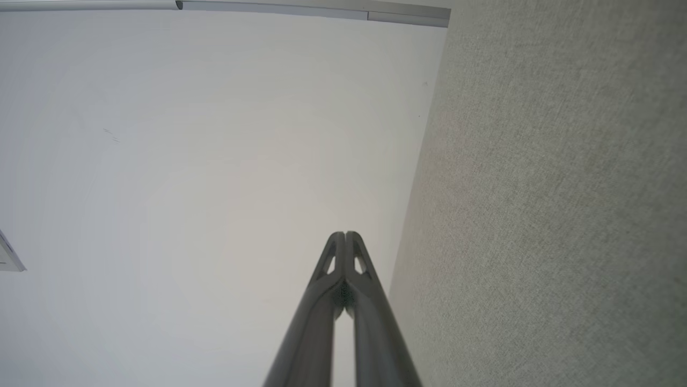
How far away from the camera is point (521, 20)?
0.183m

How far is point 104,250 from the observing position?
59.4 centimetres

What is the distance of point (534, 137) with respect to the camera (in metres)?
0.169

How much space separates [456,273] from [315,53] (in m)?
0.452

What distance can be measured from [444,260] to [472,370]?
4.04 inches

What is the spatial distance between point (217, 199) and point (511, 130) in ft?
1.845

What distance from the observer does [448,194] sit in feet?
0.937

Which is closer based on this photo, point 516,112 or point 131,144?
point 516,112

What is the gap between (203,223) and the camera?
0.596 m

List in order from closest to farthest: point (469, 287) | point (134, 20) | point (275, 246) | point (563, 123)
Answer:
point (563, 123), point (469, 287), point (134, 20), point (275, 246)

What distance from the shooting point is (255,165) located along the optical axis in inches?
22.20

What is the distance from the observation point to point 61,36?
442 millimetres

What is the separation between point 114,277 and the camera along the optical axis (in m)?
0.619

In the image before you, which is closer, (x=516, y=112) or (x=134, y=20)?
(x=516, y=112)

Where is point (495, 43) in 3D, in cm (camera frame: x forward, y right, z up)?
(21.4, 12.7, 12.5)

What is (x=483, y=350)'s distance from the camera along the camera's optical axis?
8.36 inches

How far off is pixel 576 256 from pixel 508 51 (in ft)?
0.508

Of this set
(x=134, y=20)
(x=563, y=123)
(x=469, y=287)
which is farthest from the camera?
(x=134, y=20)

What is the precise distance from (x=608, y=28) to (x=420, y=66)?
1.399ft

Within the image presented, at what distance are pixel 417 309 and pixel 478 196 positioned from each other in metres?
0.210

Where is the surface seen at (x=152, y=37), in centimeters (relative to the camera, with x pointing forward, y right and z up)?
(46.0, -34.3, 28.1)

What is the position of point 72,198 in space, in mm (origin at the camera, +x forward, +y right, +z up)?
(550, -590, -11)
